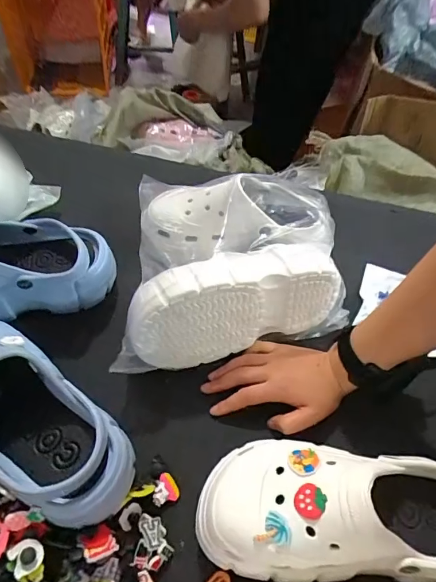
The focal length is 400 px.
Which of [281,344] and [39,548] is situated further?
[281,344]

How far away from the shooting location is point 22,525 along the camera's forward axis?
1.100ft

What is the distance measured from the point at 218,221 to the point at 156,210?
3.25 inches

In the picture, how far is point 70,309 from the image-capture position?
0.51 meters

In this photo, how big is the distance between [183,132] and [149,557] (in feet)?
3.62

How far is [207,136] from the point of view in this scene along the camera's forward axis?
4.043ft

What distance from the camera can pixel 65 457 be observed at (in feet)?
1.20

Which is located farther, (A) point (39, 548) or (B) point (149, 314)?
(B) point (149, 314)

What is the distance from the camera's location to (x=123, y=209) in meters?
0.73

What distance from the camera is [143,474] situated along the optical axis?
405 millimetres

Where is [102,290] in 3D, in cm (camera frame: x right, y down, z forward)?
(-14.6, 0.0, 51.1)

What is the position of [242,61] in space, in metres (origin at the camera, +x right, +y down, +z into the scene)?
(0.130, -1.200, 2.110)

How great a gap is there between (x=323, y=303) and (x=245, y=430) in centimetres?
17.4

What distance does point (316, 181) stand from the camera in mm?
1058

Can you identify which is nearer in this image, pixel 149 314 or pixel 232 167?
pixel 149 314

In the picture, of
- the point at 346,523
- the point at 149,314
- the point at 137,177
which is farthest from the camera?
the point at 137,177

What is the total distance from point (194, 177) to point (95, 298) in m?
0.32

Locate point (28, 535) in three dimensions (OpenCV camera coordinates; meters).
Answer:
(-0.158, 0.203, 0.336)

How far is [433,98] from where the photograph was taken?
3.513ft

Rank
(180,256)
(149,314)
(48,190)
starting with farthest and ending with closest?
(48,190)
(180,256)
(149,314)

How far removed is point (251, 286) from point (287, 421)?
0.491 ft

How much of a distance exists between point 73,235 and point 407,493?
1.461 ft

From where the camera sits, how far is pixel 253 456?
0.37 m
